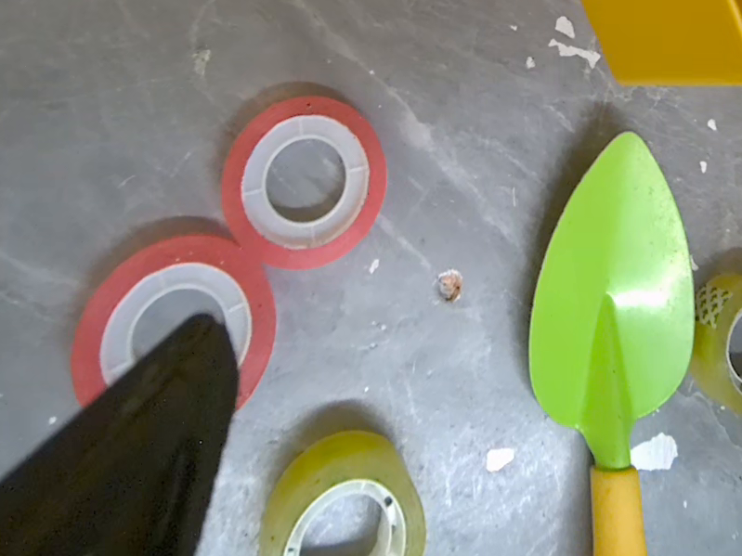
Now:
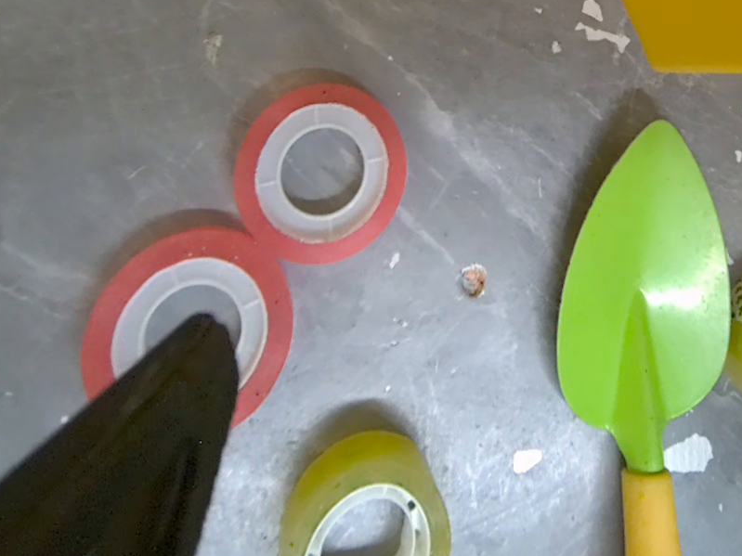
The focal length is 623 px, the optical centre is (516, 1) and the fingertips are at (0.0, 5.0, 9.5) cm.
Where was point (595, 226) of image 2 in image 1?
[566, 233]
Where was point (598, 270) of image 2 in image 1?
[569, 275]
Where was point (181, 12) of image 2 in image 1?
[172, 28]
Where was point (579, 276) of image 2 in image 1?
[550, 280]
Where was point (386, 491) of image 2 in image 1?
[364, 487]
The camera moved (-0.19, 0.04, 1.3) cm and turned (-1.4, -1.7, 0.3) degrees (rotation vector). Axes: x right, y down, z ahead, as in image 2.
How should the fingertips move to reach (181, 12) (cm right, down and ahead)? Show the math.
Match in image 1: (172, 28)
Lens distortion: small
Corrected for the turn = (172, 28) rotated by (1.4, 1.7, -0.3) degrees = (196, 14)
Shift in x = 196 - 181 = 15 px
Pixels from centre = 196 - 516 = -320 px
Depth = (focal length × move right - pixels from centre × move ahead) / shift = (623 × (-0.19) - (-320) × 1.3) / 15 = (-118.37 - (-416)) / 15 = 297.63 / 15 = 19.8 cm
Right of the camera = (x - centre x) × depth / focal length = (181 - 516) × 19.8 / 623 = -10.6 cm
Down from the camera = (y - centre y) × depth / focal length = (12 - 1) × 19.8 / 623 = 0.3 cm
From the fingertips = (right, down, depth) - fingertips = (-10.6, 0.3, 19.8) - (0.0, 5.0, 9.5) = (-10.6, -4.7, 10.3) cm
Between the fingers? no
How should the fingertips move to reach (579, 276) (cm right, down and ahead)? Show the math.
Match in image 1: (550, 280)
Lens distortion: small
Corrected for the turn = (550, 280) rotated by (1.4, 1.7, -0.3) degrees = (570, 262)
Shift in y = 262 - 276 = -14 px
Pixels from centre = 262 - 1 = 261 px
Depth = (focal length × move down - pixels from centre × move ahead) / shift = (623 × 0.04 - 261 × 1.3) / (-14) = (24.92 - 339.3) / (-14) = -314.38 / (-14) = 22.5 cm
Right of the camera ≈ 2.2 cm
Down from the camera ≈ 9.3 cm
From the fingertips = (right, down, depth) - fingertips = (2.2, 9.3, 22.5) - (0.0, 5.0, 9.5) = (2.2, 4.3, 13.0) cm
Between the fingers? no
